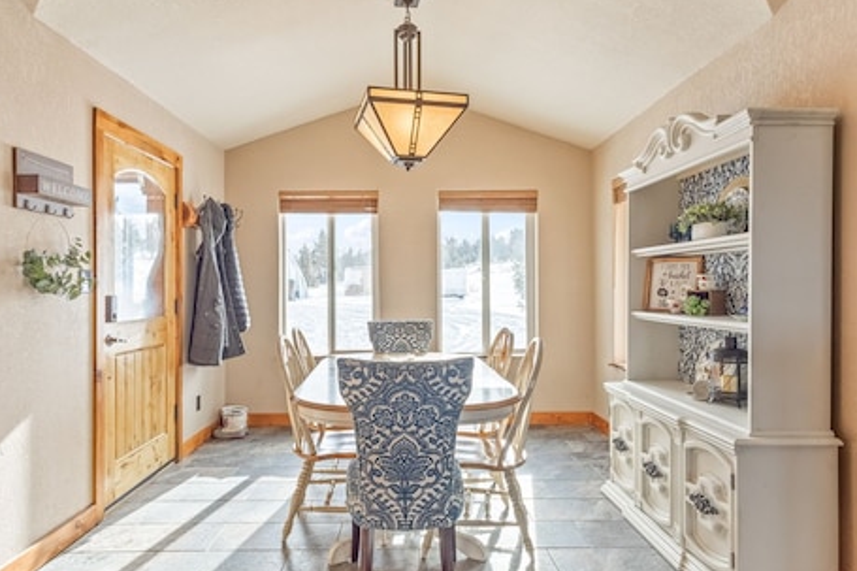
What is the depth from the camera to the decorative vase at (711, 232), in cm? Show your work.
Edge pixels: (690, 233), (731, 226)
True size across the view ≈ 18.4 cm
Apparent size = sqrt((731 - 690)^2 + (233 - 226)^2) = 42 px
Focal length ≈ 590 px
Depth = focal length * true size / apparent size = 590 * 18.4 / 42 = 258.5 cm
